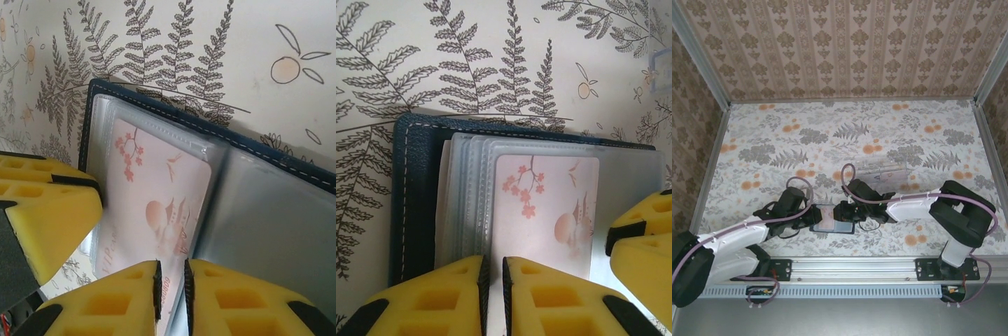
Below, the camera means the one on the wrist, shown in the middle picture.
Seen from the camera, the pale pink credit card at (x=547, y=203) lies at a depth of 10.7 cm.
The range from the camera to pixel (x=479, y=171) is 9.0 cm.
Pixel (x=540, y=247) is at a depth of 10.7 cm.
Looking through the camera, pixel (x=354, y=226) is about 7.8 cm away.
A straight line from the pale pink credit card at (x=547, y=203) to pixel (x=479, y=171) would be 3.3 cm long.
The camera is separated from pixel (x=374, y=80) by 7.8 cm.
Pixel (x=367, y=30) is at a depth of 7.6 cm.
The distance from the camera to pixel (x=633, y=209) is 13.2 cm.
